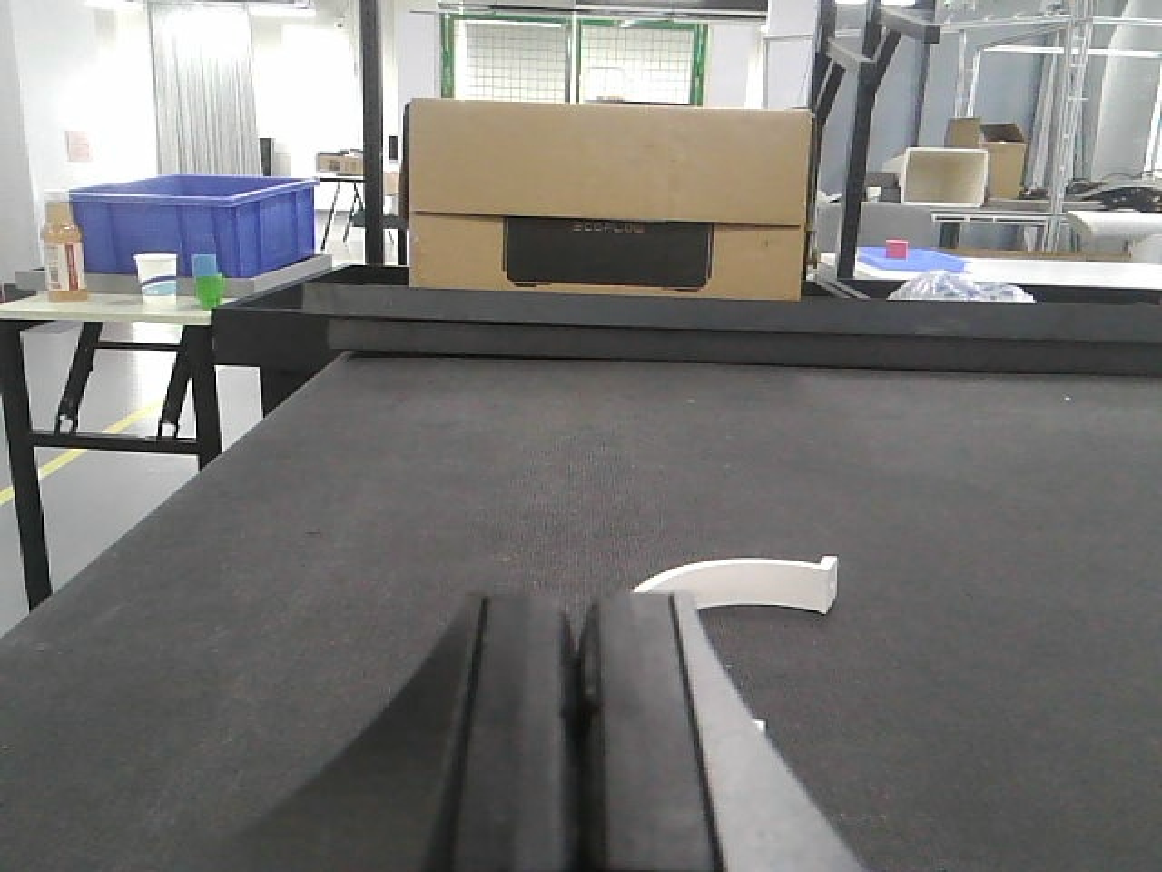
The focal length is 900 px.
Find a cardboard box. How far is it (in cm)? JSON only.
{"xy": [590, 198], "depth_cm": 104.2}
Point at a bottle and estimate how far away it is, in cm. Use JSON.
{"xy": [59, 235], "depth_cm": 155.7}
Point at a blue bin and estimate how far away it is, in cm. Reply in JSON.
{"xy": [244, 218], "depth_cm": 168.4}
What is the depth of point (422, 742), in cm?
8.3
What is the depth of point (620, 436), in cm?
78.7
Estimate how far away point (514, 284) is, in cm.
106.6
